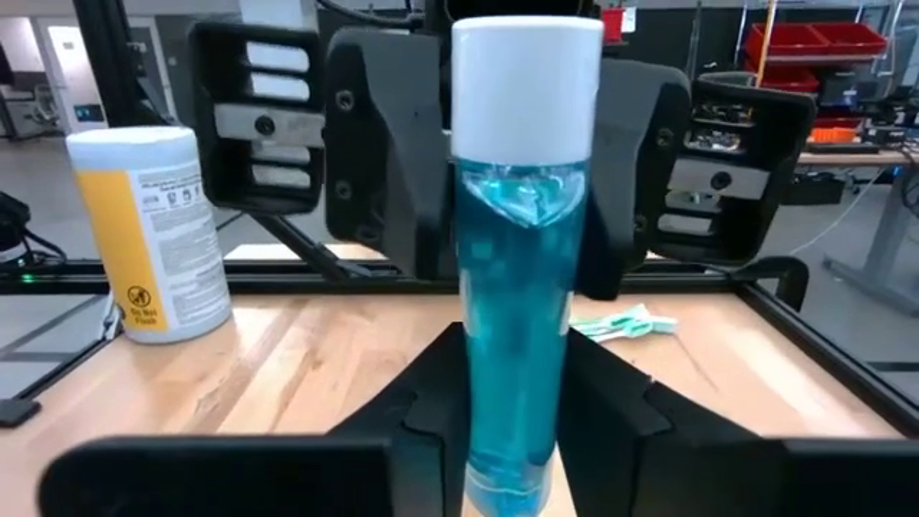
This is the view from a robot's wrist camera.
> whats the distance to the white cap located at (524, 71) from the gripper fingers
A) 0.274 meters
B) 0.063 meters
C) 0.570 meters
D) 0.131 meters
B) 0.063 meters
